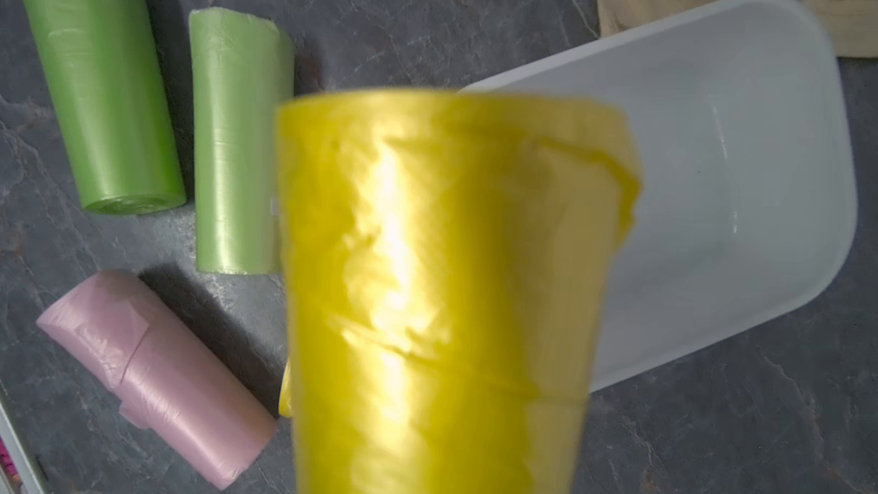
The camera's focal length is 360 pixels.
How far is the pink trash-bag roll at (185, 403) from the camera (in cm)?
18.7
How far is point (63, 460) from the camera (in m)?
0.241
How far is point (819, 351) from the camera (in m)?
0.291
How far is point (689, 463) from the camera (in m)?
0.289
